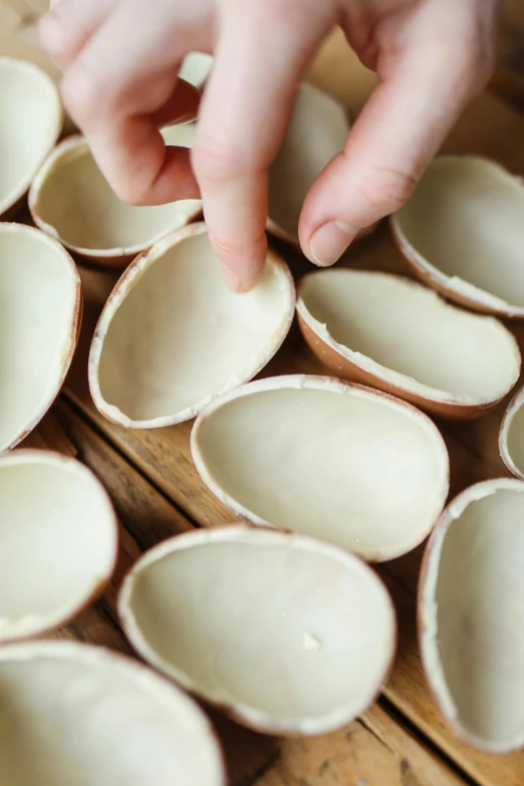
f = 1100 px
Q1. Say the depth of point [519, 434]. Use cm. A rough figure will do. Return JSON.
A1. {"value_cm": 24}

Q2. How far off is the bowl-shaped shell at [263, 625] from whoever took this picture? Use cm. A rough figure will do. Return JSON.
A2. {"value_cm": 23}

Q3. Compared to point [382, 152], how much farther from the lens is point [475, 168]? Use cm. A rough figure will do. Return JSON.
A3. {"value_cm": 6}

